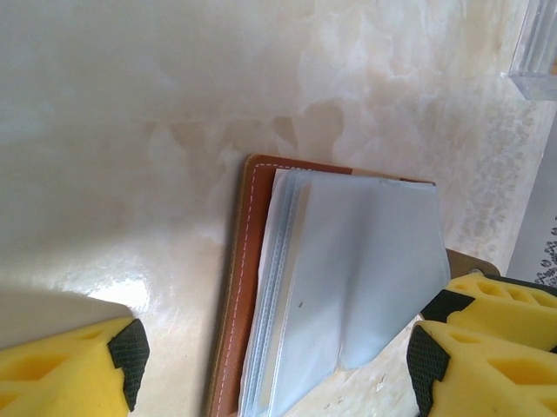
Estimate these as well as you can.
### Please tell me if, in the camera image, the end effector must shift up or down to be aimed at the brown card holder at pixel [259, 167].
up

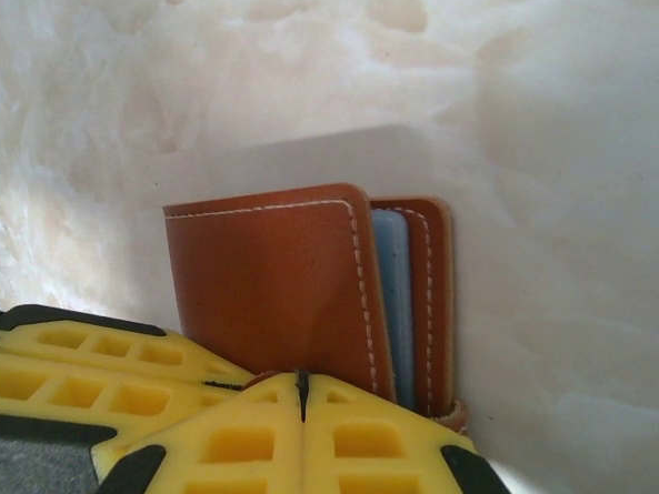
### Please tell me if, in the camera image, the end effector must shift up or down to be aimed at the card holder at pixel [277, 280].
up

